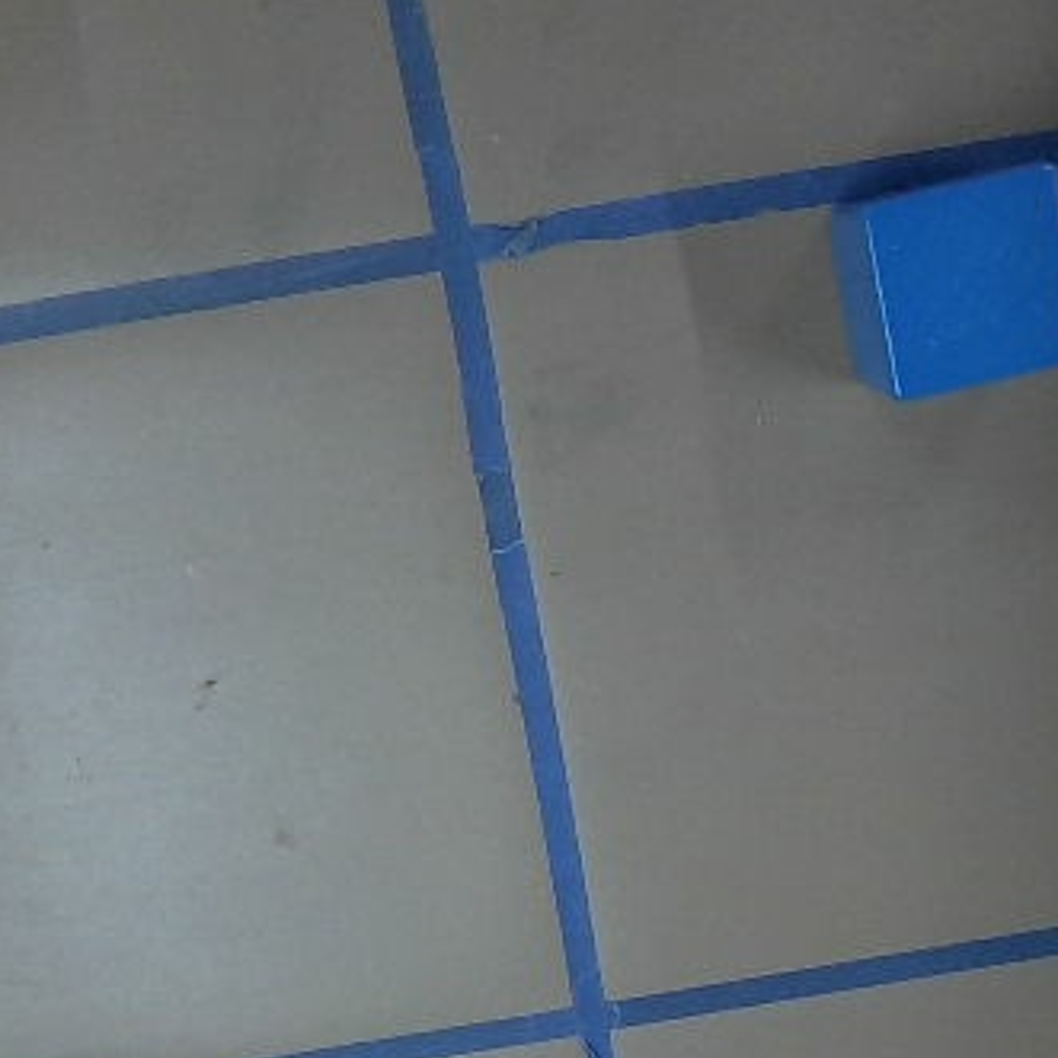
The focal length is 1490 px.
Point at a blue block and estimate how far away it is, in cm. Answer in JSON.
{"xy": [957, 273], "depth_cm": 36.9}
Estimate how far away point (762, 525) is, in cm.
43.4
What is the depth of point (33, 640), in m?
0.43
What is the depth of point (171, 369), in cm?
41.3
